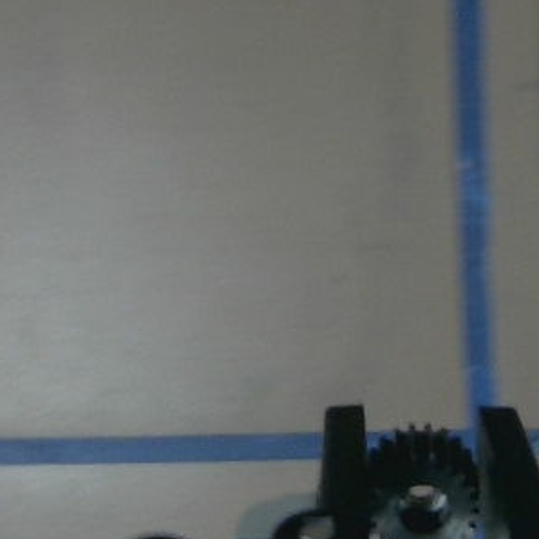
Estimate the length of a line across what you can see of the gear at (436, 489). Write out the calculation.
Physical size: about 1.8 cm
Endpoints: (373, 494), (478, 487)
Size in pixels = sqrt((478 - 373)^2 + (494 - 487)^2) = 105 px
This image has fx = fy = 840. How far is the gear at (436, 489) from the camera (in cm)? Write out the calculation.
Depth = focal length * physical size / size in pixels = 840 * 1.8 / 105 = 14.4 cm
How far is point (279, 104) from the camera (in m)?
0.263
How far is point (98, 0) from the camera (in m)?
0.258
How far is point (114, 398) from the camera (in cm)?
28.1
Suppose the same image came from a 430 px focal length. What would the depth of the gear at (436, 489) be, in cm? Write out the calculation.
Depth = focal length * physical size / size in pixels = 430 * 1.8 / 105 = 7.4 cm
